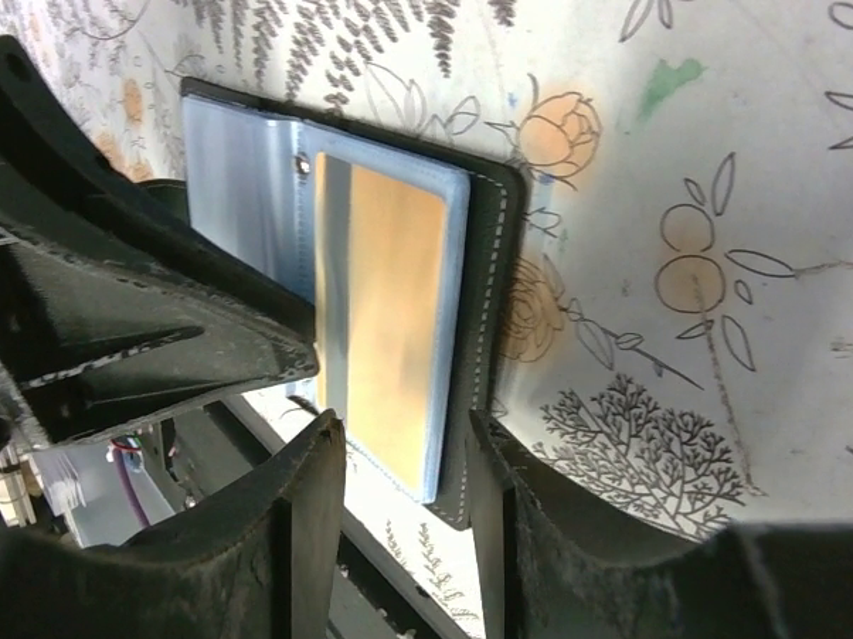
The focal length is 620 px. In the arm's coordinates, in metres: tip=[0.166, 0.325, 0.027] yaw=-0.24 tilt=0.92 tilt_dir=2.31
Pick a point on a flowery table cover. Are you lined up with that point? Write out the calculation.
Flowery table cover: pixel (754, 140)
Spot straight below the gripper: (444, 403)
Gap right in the picture ≈ 0.059 m
Gap up in the picture ≈ 0.068 m
Picture right, in the arm's axes = (cos(yaw), sin(yaw)) = (cos(-0.24), sin(-0.24)) = (0.971, -0.238)
Picture up, in the arm's axes = (-sin(yaw), cos(yaw)) = (0.238, 0.971)
Move = gap right × picture right + gap up × picture up = 0.059 × (0.971, -0.238) + 0.068 × (0.238, 0.971) = (0.073, 0.052) m
New position = tip + move = (0.166, 0.325) + (0.073, 0.052) = (0.239, 0.377) m
Distance to move = √(0.073² + 0.052²) = 0.090 m
Lined up (within 0.02 m)? 0.090 ≥ 0.02, so no
